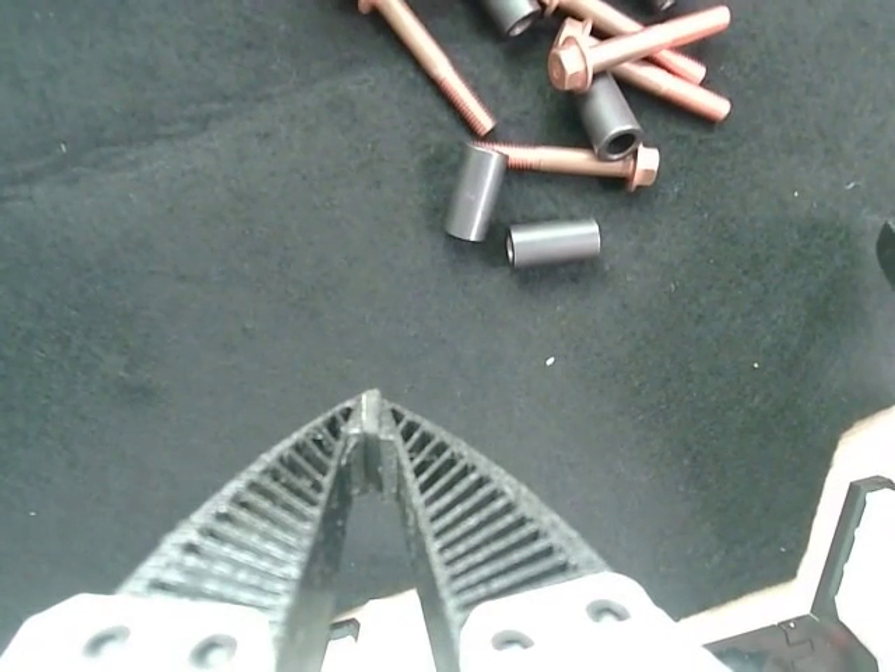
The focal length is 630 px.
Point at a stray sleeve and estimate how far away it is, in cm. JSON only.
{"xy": [551, 244], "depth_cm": 24.3}
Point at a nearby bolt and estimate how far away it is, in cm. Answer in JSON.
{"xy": [560, 158], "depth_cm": 24.4}
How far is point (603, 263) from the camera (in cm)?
25.0
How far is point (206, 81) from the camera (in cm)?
24.2
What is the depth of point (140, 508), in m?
0.242
